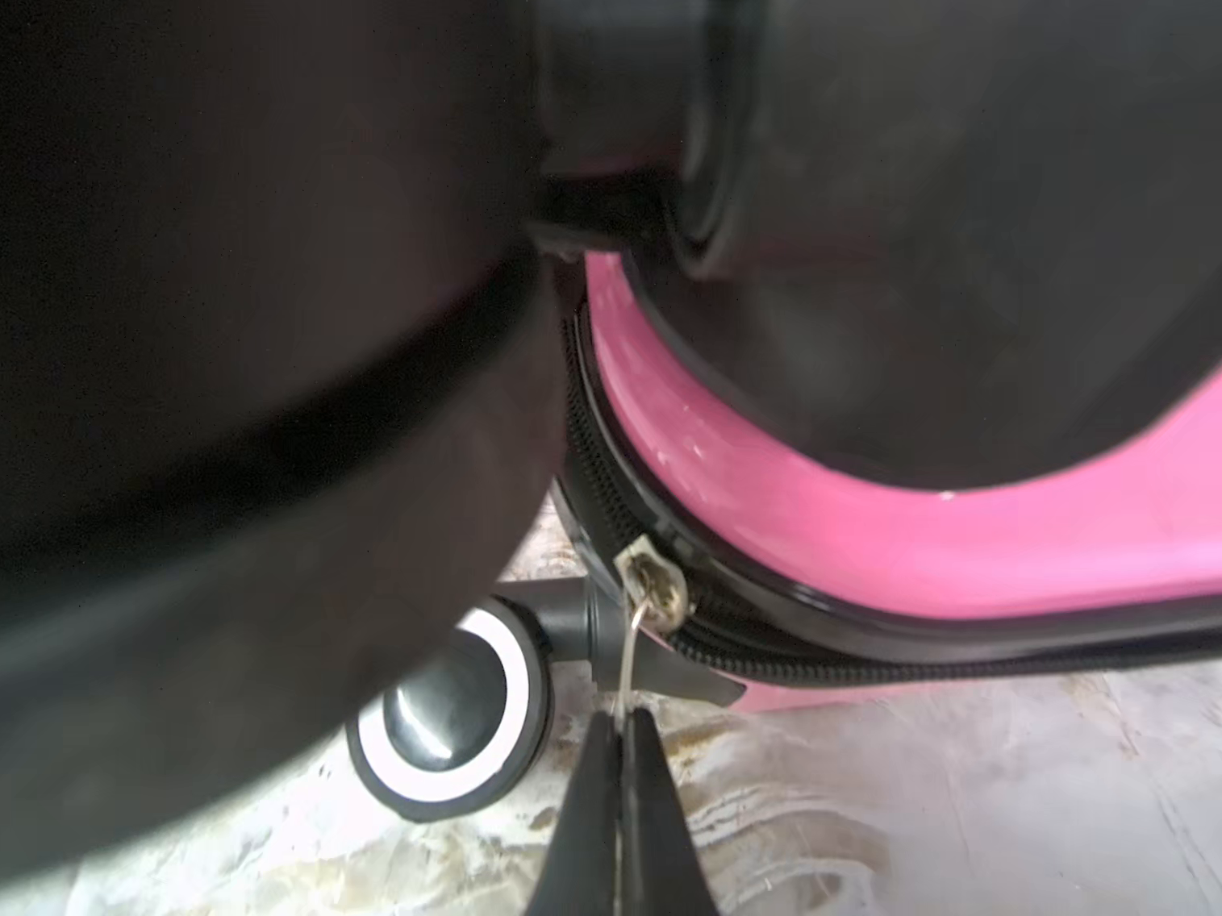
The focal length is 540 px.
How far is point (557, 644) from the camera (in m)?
0.177
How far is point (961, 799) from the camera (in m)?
0.182
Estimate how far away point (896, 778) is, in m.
0.185
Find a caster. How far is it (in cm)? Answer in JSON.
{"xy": [445, 739], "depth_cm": 16.2}
